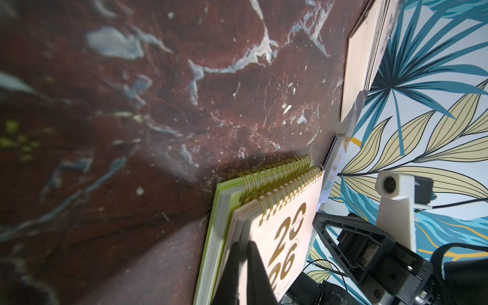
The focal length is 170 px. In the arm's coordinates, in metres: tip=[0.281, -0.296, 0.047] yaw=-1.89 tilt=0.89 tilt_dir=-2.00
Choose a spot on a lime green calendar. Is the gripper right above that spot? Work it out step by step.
Lime green calendar: pixel (211, 251)
Spot straight below the gripper: (243, 248)
Error right in the image ≈ -0.009 m
Error up in the image ≈ -0.010 m
Image right, in the arm's axes = (cos(yaw), sin(yaw)) = (cos(-1.89), sin(-1.89)) = (-0.314, -0.949)
Image up, in the arm's axes = (-sin(yaw), cos(yaw)) = (0.949, -0.314)
Move = error right × image right + error up × image up = -0.009 × (-0.314, -0.949) + (-0.010) × (0.949, -0.314) = (-0.007, 0.012) m
New position = tip + move = (0.281, -0.296) + (-0.007, 0.012) = (0.274, -0.284) m
Length of the move = √((-0.007)² + 0.012²) = 0.014 m
Lined up (within 0.02 m)? 0.014 < 0.02, so yes
